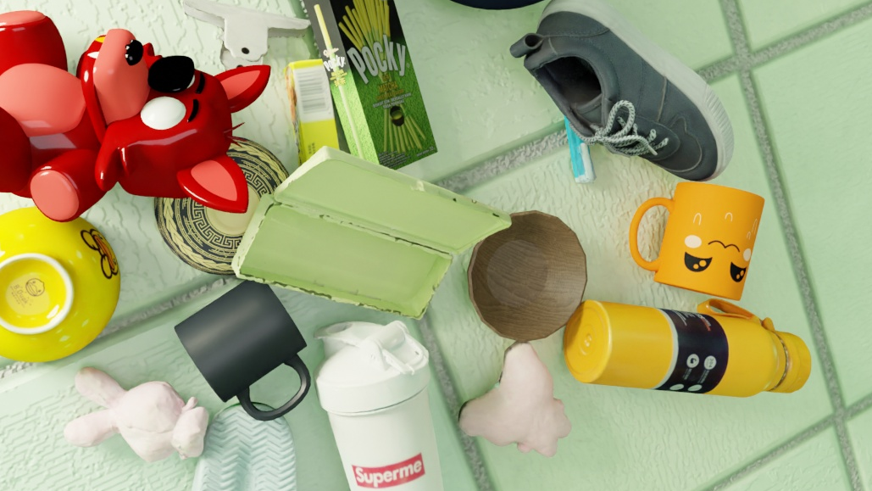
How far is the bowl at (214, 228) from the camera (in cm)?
60.5
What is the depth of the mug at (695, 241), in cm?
72.7
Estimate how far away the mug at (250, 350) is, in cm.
60.9
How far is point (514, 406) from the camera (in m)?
0.67
